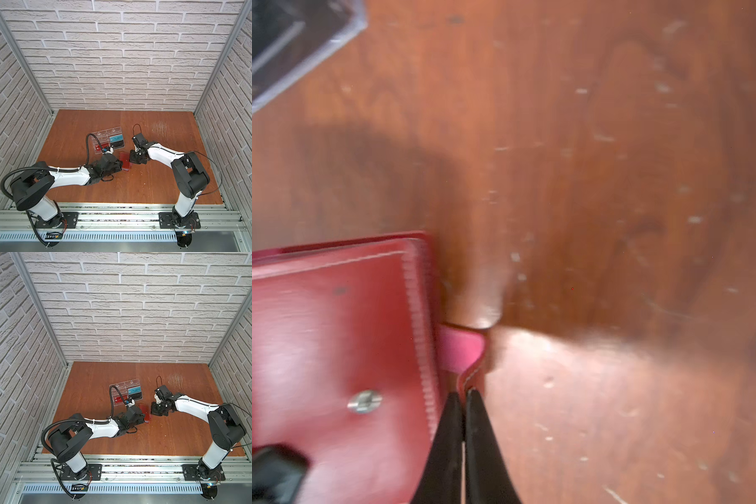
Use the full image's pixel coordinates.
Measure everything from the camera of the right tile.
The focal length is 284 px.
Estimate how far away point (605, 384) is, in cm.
10.8
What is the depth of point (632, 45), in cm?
8.1
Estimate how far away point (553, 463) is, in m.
0.126
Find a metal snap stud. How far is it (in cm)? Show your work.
Pixel: (364, 401)
Edges: (351, 410), (379, 393)
Apparent size = √((379 - 351)² + (410 - 393)²) = 33 px
Real size ≈ 1.1 cm
Depth = focal length × real size / apparent size = 284 × 1.1 / 33 = 9.5 cm
